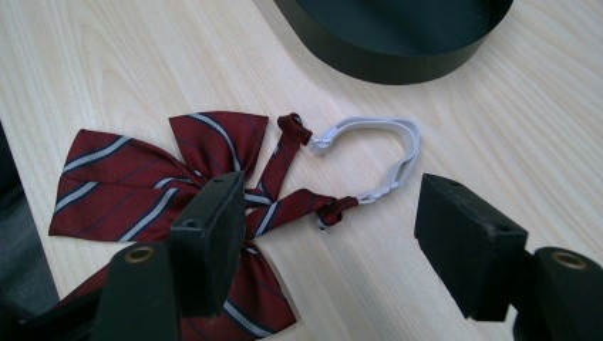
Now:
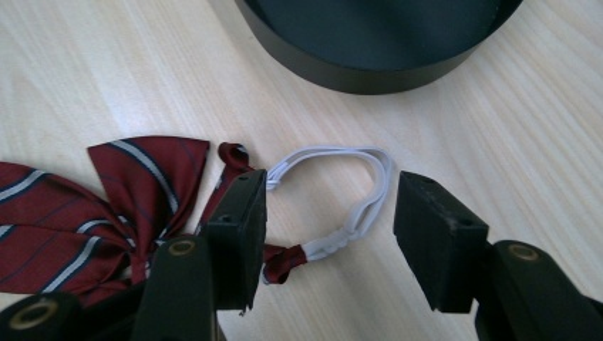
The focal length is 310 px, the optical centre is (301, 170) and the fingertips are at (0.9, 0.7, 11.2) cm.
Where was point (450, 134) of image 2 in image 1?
[461, 114]
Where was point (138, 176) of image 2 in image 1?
[212, 140]
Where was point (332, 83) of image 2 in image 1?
[365, 74]
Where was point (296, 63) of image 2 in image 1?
[339, 56]
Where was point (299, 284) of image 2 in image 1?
[346, 232]
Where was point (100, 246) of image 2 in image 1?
[177, 196]
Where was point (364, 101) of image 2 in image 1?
[392, 90]
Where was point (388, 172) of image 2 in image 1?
[418, 138]
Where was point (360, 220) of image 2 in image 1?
[398, 175]
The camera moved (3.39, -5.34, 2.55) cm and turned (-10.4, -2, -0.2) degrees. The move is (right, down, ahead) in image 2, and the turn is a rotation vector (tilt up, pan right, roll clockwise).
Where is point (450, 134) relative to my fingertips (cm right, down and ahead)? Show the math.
In image 1: (461, 114)
Lens distortion: small
Corrected for the turn = (461, 114) rotated by (10.4, 2, 0.2) degrees = (484, 52)
Parallax in y = 52 - 134 = -82 px
Pixels from centre = 52 - 170 = -118 px
Depth = (focal length * move down - pixels from centre * move ahead) / parallax = (310 * (-5.34) - (-118) * 2.55) / (-82) = (-1655.4 - (-300.9)) / (-82) = -1354.5 / (-82) = 16.5 cm
Right of the camera = (x - centre x) * depth / focal length = (450 - 301) * 16.5 / 310 = 7.9 cm
Down from the camera = (y - centre y) * depth / focal length = (134 - 170) * 16.5 / 310 = -1.9 cm
From the fingertips = (right, down, depth) - fingertips = (7.9, -1.9, 16.5) - (0.9, 0.7, 11.2) = (7.0, -2.6, 5.3) cm
Between the fingers? no
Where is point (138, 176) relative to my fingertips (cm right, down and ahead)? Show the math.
In image 1: (212, 140)
Lens distortion: small
Corrected for the turn = (212, 140) rotated by (10.4, 2, 0.2) degrees = (221, 82)
Parallax in y = 82 - 176 = -94 px
Pixels from centre = 82 - 170 = -88 px
Depth = (focal length * move down - pixels from centre * move ahead) / parallax = (310 * (-5.34) - (-88) * 2.55) / (-94) = (-1655.4 - (-224.4)) / (-94) = -1431 / (-94) = 15.2 cm
Right of the camera = (x - centre x) * depth / focal length = (138 - 301) * 15.2 / 310 = -8.0 cm
Down from the camera = (y - centre y) * depth / focal length = (176 - 170) * 15.2 / 310 = 0.3 cm
From the fingertips = (right, down, depth) - fingertips = (-8.0, 0.3, 15.2) - (0.9, 0.7, 11.2) = (-8.9, -0.4, 4.0) cm
Between the fingers? no
